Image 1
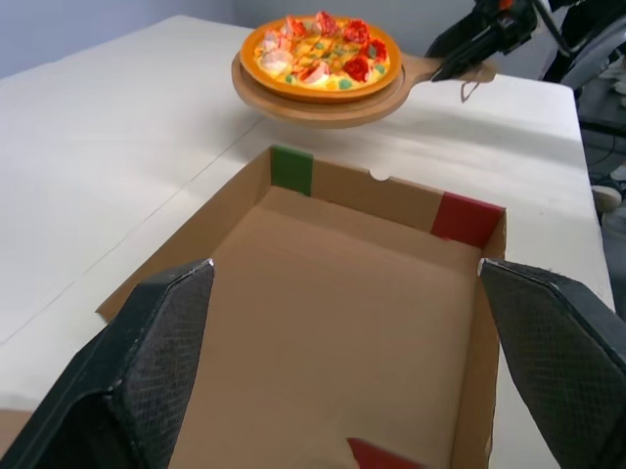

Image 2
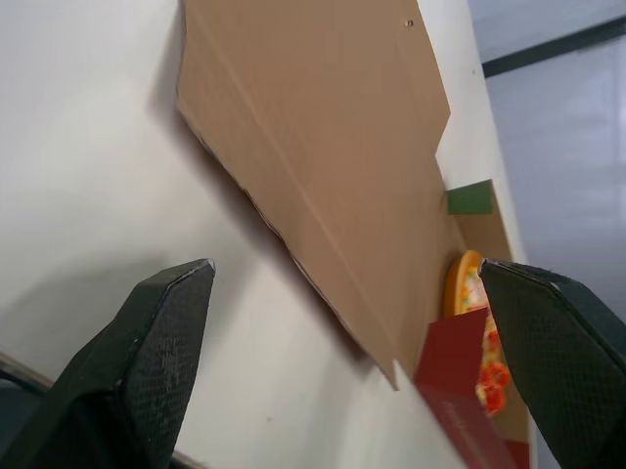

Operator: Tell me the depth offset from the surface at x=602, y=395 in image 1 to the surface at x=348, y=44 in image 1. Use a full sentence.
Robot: Behind the surface at x=602, y=395 in image 1, at a greater camera distance, sits the surface at x=348, y=44 in image 1, by 33.1 cm.
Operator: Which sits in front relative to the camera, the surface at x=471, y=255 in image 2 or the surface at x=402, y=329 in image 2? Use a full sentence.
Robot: The nearer to the camera, of the surface at x=471, y=255 in image 2 and the surface at x=402, y=329 in image 2, is the surface at x=402, y=329 in image 2.
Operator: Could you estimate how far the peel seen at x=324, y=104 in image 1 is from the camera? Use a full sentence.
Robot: The peel seen at x=324, y=104 in image 1 sits 34.8 cm from the camera.
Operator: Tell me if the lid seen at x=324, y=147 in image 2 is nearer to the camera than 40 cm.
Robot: Yes.
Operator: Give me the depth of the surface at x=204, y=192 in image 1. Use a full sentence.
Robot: The image puts the surface at x=204, y=192 in image 1 at a depth of 37.5 cm.
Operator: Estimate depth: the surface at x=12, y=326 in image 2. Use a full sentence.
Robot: The surface at x=12, y=326 in image 2 has a depth from the camera of 7.5 cm.
